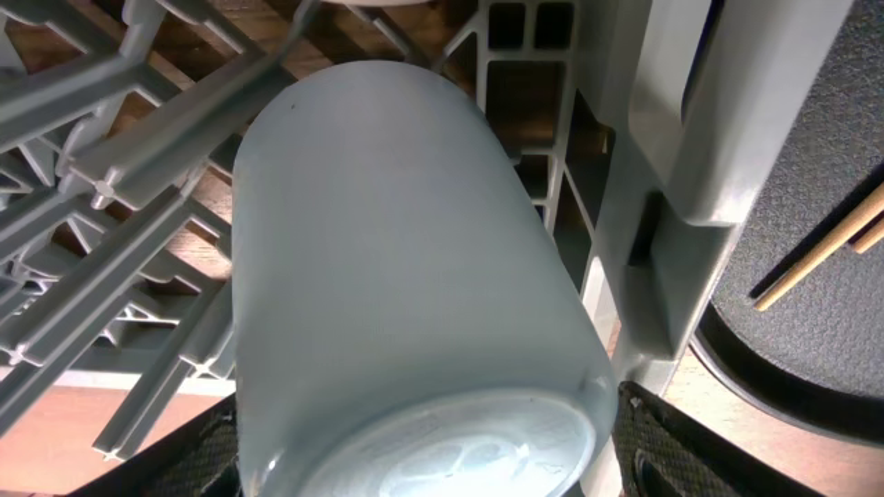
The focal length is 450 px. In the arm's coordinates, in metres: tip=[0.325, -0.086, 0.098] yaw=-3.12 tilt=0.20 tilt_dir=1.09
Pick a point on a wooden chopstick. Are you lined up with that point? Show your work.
Wooden chopstick: at (790, 280)
Spot straight below the gripper: (466, 188)
Error right in the picture: about 0.141 m
Error up in the picture: about -0.039 m
Picture right, in the arm's axes = (cos(yaw), sin(yaw)) = (cos(-3.12), sin(-3.12)) = (-1.000, -0.022)
Picture up, in the arm's axes = (-sin(yaw), cos(yaw)) = (0.022, -1.000)
Move = error right * picture right + error up * picture up = 0.141 * (-1.000, -0.022) + (-0.039) * (0.022, -1.000) = (-0.142, 0.036) m
Goal = tip + move = (0.325, -0.086) + (-0.142, 0.036) = (0.183, -0.050) m
Distance to move = sqrt((-0.142)^2 + 0.036^2) = 0.146 m
Lined up (within 0.02 m)? 0.146 >= 0.02, so no
